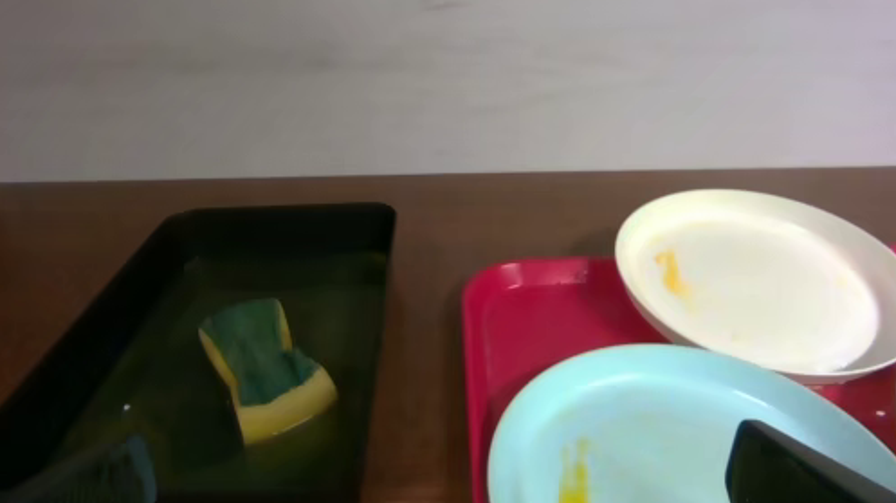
Prompt: Suppose a robot drags the sponge a little to the right. Relative to the image, is that toward the centre or away from the centre?
Response: Toward the centre.

Prompt: Would lifting the sponge straight up in the picture leave it on the left side of the image?
Response: Yes.

Prompt: Should a rope on the black rectangular tray at (125, 381) be pulled leftwards to centre it in the frame?
Response: No.

